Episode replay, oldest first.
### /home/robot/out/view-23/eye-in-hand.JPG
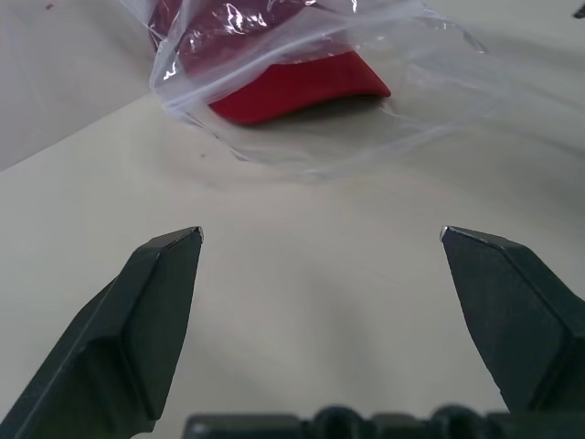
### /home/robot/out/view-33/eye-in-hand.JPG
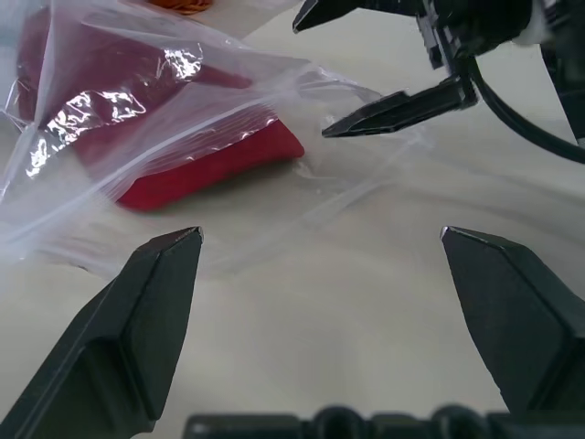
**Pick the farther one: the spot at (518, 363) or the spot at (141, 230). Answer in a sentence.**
Between the spot at (518, 363) and the spot at (141, 230), the greater distance from the camera belongs to the spot at (141, 230).

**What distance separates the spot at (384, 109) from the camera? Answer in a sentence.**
From the lens, the spot at (384, 109) is about 178 mm away.

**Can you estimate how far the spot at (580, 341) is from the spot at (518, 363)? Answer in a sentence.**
The vector from the spot at (518, 363) to the spot at (580, 341) has a length of 15 mm.

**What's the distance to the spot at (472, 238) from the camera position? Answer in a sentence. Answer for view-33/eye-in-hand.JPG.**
The spot at (472, 238) appears at a camera distance of 90 mm.

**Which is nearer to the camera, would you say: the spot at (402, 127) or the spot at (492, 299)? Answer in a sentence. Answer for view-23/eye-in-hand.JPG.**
Of the spot at (492, 299) and the spot at (402, 127), the one nearer the lens is the spot at (492, 299).

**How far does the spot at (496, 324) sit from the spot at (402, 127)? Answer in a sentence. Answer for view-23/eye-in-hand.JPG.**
The direct distance between the spot at (402, 127) and the spot at (496, 324) works out to 215 mm.

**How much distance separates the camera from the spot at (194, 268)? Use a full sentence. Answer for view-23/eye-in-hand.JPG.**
The distance from the camera to the spot at (194, 268) comes out to 95 mm.

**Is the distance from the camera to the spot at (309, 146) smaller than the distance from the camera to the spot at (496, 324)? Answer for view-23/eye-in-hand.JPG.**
No.

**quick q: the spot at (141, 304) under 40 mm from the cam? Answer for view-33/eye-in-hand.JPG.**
No.

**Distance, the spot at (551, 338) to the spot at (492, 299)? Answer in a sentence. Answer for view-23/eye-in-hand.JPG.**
The straight-line distance between the spot at (551, 338) and the spot at (492, 299) is 17 mm.

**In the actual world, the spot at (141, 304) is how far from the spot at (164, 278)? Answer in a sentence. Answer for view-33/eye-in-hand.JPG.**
Between the spot at (141, 304) and the spot at (164, 278), the distance is 8 mm.

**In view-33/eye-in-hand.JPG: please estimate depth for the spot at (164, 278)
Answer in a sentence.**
The estimated depth of the spot at (164, 278) from the camera is 72 mm.

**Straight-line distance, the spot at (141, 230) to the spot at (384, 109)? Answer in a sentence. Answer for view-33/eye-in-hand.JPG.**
The straight-line distance between the spot at (141, 230) and the spot at (384, 109) is 148 mm.

